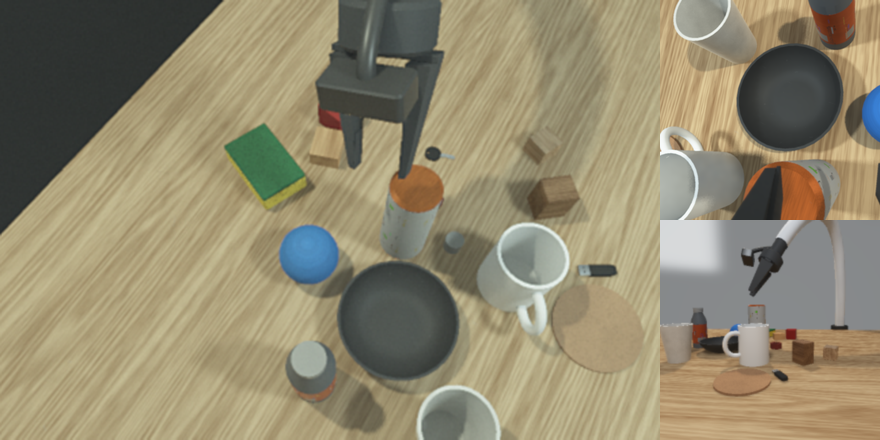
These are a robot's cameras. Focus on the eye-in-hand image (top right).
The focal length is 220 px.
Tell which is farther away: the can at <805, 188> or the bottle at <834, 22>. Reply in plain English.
the bottle

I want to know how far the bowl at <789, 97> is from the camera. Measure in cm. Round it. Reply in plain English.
The depth is 29 centimeters.

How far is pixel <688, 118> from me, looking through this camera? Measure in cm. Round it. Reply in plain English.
Close to 34 centimeters.

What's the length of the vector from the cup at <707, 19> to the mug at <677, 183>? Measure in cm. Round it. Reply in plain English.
About 21 centimeters.

